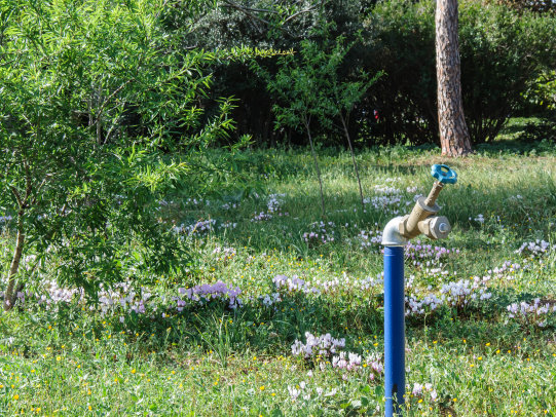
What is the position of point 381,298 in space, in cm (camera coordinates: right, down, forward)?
(79, 68, 926)

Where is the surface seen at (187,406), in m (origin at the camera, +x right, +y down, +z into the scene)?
(-0.45, 0.98, 6.00)

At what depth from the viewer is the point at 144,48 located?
7.75 m

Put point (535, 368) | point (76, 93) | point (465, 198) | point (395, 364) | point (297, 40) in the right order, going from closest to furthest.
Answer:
point (395, 364)
point (535, 368)
point (76, 93)
point (465, 198)
point (297, 40)

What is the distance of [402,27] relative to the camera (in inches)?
1144

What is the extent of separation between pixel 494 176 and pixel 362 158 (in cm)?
651

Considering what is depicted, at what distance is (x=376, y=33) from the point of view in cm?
2809

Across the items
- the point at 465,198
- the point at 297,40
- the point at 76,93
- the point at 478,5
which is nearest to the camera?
the point at 76,93

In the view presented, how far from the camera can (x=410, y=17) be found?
2894cm

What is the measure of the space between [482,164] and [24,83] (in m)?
14.8

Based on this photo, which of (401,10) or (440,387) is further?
(401,10)

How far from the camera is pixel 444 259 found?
11502mm

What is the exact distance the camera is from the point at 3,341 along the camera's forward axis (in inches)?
314

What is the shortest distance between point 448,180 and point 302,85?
10237 mm

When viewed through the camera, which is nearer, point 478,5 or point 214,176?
point 214,176

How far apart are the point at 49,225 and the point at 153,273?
1522 mm

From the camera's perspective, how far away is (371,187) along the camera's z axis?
57.8 ft

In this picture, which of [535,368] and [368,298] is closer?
[535,368]

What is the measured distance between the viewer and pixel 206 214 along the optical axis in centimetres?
1554

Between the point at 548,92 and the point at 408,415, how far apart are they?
23472 mm

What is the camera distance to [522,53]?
2904 cm

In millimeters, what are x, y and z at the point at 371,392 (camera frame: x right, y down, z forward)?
(494, 974, 6421)

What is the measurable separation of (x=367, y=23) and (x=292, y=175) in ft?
27.9
